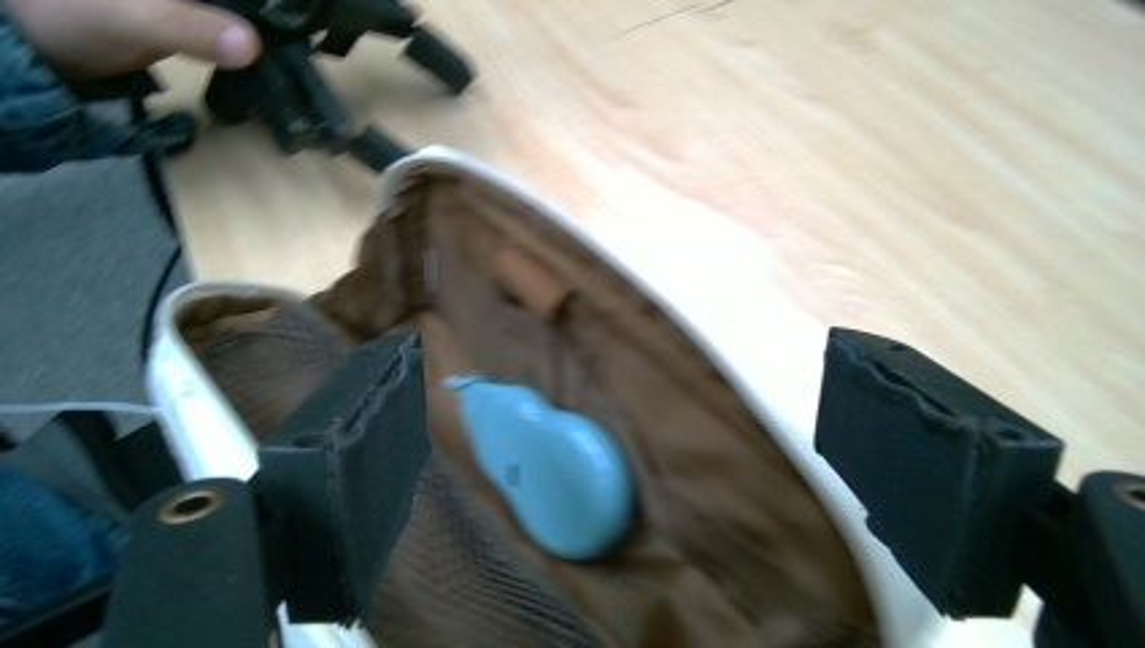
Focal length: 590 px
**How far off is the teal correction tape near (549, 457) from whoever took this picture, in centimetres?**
19.7 centimetres

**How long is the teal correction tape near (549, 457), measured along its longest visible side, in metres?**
0.073 metres

